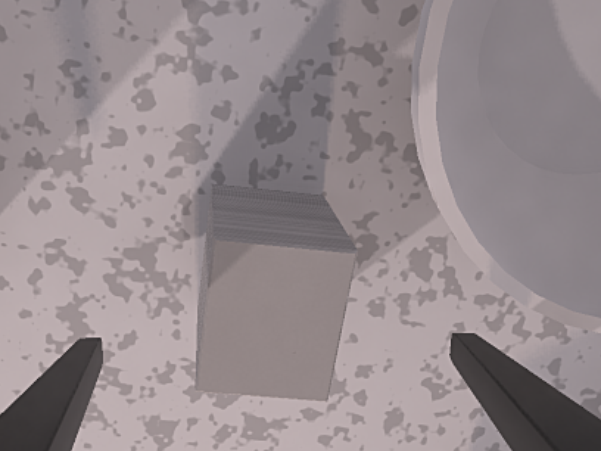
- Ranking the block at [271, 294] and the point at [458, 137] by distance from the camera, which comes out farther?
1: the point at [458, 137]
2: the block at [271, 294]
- 1
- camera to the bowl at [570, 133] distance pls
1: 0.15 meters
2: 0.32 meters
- 1
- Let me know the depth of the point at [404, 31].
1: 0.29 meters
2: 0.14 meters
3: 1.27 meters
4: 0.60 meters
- 2
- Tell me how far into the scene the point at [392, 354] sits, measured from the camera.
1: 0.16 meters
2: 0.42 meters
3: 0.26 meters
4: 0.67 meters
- 1
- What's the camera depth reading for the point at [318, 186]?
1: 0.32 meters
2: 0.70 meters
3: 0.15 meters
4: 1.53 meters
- 3
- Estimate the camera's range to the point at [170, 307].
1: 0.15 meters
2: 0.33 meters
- 1
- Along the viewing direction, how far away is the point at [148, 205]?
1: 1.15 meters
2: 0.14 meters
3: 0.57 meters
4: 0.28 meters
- 2
